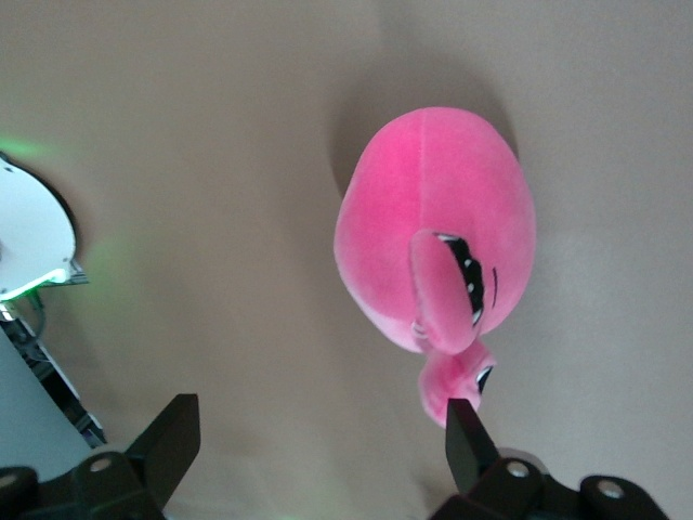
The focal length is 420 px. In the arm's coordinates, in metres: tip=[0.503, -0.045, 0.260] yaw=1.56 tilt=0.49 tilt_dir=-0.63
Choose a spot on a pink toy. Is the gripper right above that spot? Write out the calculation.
Pink toy: at (433, 248)
Spot straight below the gripper: (385, 286)
Error right in the image ≈ 0.030 m
Error up in the image ≈ 0.043 m
Image right, in the arm's axes = (cos(yaw), sin(yaw)) = (cos(1.56), sin(1.56)) = (0.011, 1.000)
Image up, in the arm's axes = (-sin(yaw), cos(yaw)) = (-1.000, 0.011)
Move = error right × image right + error up × image up = 0.030 × (0.011, 1.000) + 0.043 × (-1.000, 0.011) = (-0.043, 0.030) m
Goal = tip + move = (0.503, -0.045) + (-0.043, 0.030) = (0.460, -0.015) m
Distance to move = √((-0.043)² + 0.030²) = 0.052 m
Lined up (within 0.02 m)? 0.052 ≥ 0.02, so no
